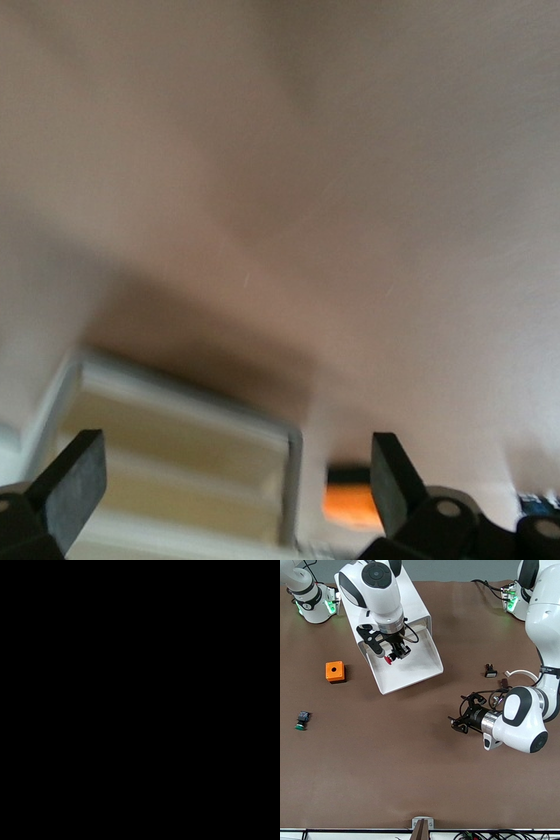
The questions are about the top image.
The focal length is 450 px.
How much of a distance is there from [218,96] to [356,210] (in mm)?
93

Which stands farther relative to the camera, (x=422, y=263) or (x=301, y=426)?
(x=301, y=426)

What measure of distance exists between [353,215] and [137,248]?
14.8 cm

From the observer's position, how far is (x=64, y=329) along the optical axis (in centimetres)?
42.7

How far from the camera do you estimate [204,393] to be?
495mm

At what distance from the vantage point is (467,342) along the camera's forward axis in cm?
33.4

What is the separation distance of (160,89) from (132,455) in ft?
1.163

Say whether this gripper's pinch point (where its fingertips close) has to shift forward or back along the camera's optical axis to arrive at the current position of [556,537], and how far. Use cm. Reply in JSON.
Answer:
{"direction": "back", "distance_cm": 6.9}

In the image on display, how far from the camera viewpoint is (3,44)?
19.8cm

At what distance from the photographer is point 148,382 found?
464 millimetres

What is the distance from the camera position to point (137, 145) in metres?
0.233

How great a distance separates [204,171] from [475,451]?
17.77 inches

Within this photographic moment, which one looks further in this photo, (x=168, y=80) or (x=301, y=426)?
(x=301, y=426)

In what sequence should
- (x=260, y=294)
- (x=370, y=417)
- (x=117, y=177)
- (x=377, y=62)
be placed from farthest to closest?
(x=370, y=417) > (x=260, y=294) > (x=117, y=177) > (x=377, y=62)

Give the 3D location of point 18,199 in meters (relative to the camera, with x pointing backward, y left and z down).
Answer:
(-0.282, 0.167, -0.052)

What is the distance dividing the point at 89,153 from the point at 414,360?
282 millimetres

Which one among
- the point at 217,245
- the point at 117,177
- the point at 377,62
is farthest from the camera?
the point at 217,245

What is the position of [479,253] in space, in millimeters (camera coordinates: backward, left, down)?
(-258, -112, -15)

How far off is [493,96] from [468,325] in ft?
0.576

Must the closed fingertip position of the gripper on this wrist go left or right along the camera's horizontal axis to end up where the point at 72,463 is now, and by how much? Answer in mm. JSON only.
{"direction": "left", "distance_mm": 43}

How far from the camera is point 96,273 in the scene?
33.8 centimetres

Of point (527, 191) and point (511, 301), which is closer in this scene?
point (527, 191)

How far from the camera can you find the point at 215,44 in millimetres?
185

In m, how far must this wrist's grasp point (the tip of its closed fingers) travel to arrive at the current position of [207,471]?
0.337

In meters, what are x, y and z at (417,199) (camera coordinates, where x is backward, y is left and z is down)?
(-0.234, -0.071, -0.041)

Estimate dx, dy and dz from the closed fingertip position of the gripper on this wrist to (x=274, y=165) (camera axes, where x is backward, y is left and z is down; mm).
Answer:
(-67, -13, -122)

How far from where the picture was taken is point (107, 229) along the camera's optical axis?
0.959ft
